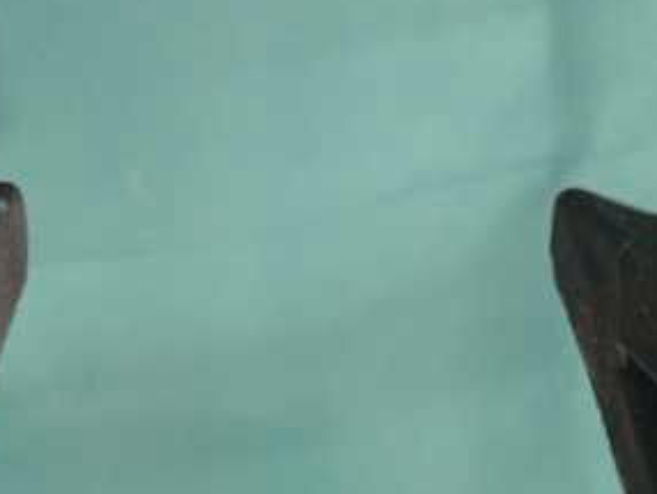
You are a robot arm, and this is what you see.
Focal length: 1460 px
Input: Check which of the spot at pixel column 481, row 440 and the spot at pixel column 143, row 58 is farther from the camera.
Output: The spot at pixel column 481, row 440
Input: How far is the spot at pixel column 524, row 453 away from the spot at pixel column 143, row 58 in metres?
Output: 0.210 m
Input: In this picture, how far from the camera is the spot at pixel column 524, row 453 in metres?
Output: 0.542 m
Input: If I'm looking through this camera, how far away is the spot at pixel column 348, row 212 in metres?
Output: 0.478 m
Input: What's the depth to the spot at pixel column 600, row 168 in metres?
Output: 0.486 m
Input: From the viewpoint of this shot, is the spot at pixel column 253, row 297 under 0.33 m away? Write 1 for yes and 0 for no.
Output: 0
